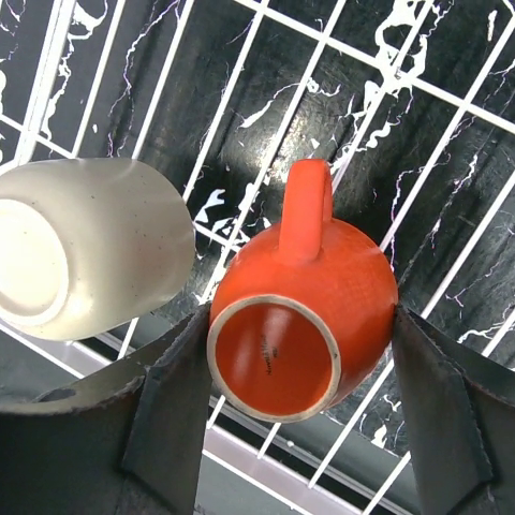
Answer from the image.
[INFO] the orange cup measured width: 2 inches.
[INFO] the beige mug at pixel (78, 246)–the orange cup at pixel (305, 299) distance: 3 inches.
